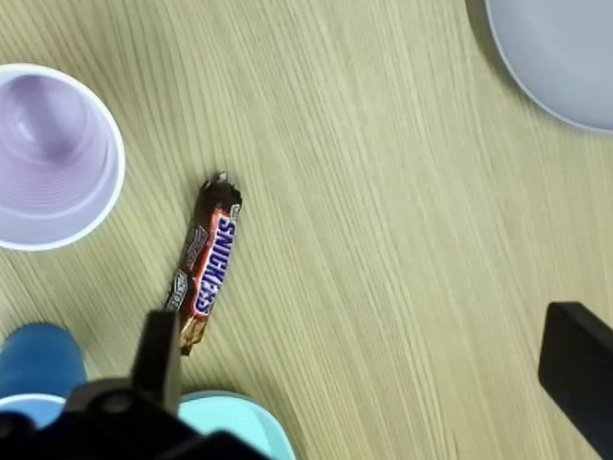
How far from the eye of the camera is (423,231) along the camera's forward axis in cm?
52.8

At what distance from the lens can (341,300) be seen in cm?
52.9

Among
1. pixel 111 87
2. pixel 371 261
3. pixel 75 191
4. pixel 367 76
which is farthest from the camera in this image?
pixel 371 261

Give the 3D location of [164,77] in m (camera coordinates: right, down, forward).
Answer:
(-0.092, -0.099, 0.438)

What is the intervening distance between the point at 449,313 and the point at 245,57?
26.3 cm

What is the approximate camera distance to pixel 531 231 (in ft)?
1.820

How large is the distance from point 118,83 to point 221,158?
0.084m

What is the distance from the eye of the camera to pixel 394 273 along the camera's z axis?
1.752ft

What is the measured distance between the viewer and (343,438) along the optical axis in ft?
1.889

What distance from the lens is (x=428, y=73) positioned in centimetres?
48.7

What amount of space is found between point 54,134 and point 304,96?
168 mm

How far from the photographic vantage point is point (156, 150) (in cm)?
45.1

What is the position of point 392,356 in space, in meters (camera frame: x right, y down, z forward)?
(0.070, 0.103, 0.560)

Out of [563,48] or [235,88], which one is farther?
[563,48]

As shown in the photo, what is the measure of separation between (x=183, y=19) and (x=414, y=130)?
180 millimetres

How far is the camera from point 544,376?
0.554 feet

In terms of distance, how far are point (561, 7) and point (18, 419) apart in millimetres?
483

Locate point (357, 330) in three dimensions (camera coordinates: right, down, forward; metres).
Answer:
(0.040, 0.080, 0.542)

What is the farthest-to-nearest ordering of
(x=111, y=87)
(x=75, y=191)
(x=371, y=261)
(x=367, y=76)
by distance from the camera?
1. (x=371, y=261)
2. (x=367, y=76)
3. (x=111, y=87)
4. (x=75, y=191)

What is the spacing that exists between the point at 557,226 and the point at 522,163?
66 mm

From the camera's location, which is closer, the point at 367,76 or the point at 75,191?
the point at 75,191

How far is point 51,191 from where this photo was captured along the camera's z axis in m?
0.385

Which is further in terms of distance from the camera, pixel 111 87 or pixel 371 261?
pixel 371 261
